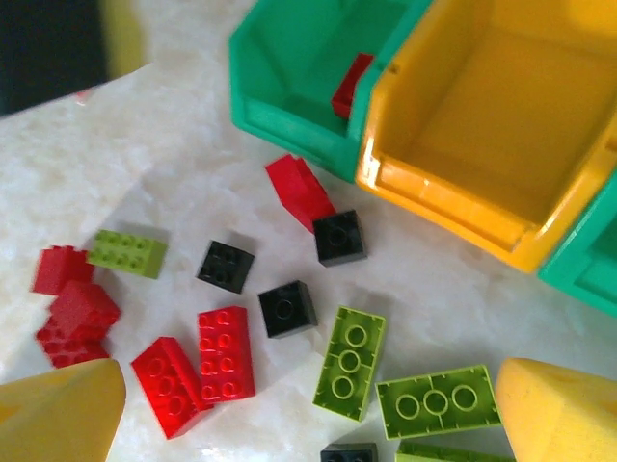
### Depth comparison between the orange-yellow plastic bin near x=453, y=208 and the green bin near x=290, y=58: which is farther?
green bin

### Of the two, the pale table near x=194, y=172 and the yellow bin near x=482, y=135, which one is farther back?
pale table

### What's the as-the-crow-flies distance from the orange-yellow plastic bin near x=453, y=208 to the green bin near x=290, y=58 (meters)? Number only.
0.186

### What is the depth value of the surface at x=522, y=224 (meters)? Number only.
0.202

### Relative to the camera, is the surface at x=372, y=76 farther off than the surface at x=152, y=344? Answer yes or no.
No.

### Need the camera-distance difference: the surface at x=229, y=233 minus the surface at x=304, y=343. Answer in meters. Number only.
0.045

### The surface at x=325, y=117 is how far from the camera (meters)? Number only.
0.313

